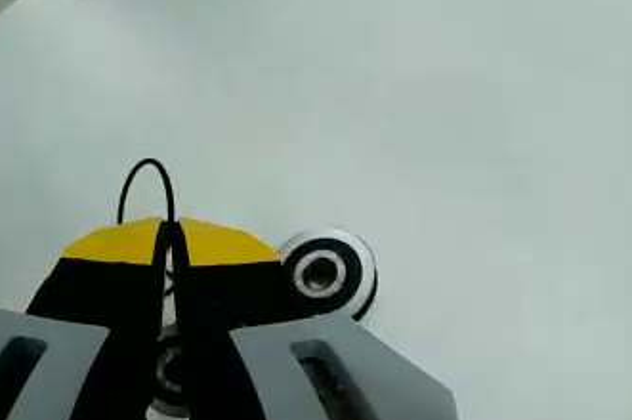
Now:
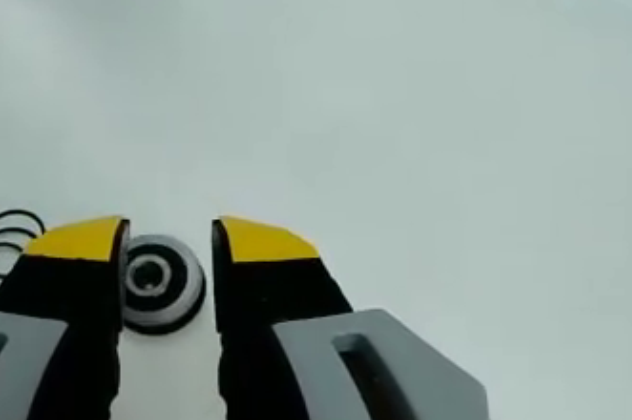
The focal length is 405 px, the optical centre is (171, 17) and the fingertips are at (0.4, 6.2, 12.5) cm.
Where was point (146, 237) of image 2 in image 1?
[312, 231]
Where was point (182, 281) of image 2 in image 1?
[357, 277]
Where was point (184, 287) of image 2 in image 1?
[359, 283]
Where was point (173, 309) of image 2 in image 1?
[351, 306]
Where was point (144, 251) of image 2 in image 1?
[314, 246]
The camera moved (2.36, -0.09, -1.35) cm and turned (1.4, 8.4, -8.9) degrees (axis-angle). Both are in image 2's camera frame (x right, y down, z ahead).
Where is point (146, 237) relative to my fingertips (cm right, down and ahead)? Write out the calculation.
In image 1: (312, 231)
Lens distortion: too large to triangulate
Depth ≈ 15.6 cm
Right of the camera ≈ -1.1 cm
Down from the camera ≈ 9.5 cm
From the fingertips = (right, down, depth) − fingertips = (-1.1, 9.5, 15.6) − (0.4, 6.2, 12.5) = (-1.5, 3.3, 3.1) cm
Is that point where the fingertips would close? no
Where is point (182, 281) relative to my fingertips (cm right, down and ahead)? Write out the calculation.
In image 1: (357, 277)
Lens distortion: too large to triangulate
Depth ≈ 13.7 cm
Right of the camera ≈ 0.4 cm
Down from the camera ≈ 10.5 cm
From the fingertips = (right, down, depth) − fingertips = (0.4, 10.5, 13.7) − (0.4, 6.2, 12.5) = (0.0, 4.3, 1.2) cm
Is that point where the fingertips would close? no
